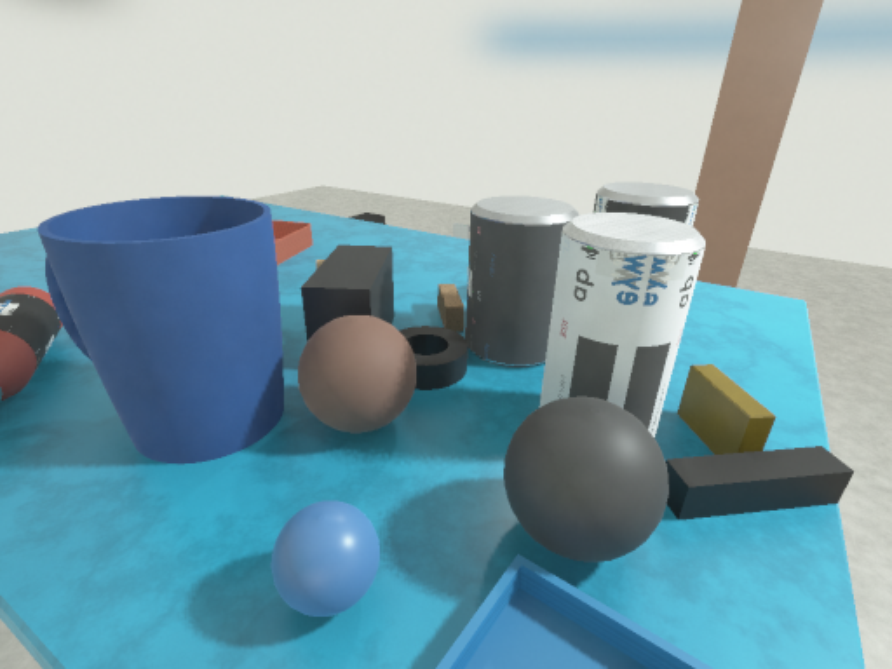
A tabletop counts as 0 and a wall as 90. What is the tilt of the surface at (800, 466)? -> 0 deg
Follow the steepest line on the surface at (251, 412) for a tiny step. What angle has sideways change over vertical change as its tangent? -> 6 deg
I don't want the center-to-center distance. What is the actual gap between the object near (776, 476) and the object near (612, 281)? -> 2 cm
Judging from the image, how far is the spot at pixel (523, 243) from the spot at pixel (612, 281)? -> 10 cm
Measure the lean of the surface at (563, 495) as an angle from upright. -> 25 deg
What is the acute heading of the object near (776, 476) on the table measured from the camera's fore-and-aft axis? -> 81 deg
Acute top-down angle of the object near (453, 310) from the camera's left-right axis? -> 82 deg
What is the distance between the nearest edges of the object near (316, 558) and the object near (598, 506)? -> 5 cm
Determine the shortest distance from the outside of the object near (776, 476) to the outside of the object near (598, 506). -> 2 cm
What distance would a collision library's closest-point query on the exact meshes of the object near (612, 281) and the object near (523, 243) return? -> 4 cm
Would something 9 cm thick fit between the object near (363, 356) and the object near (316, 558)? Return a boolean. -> False
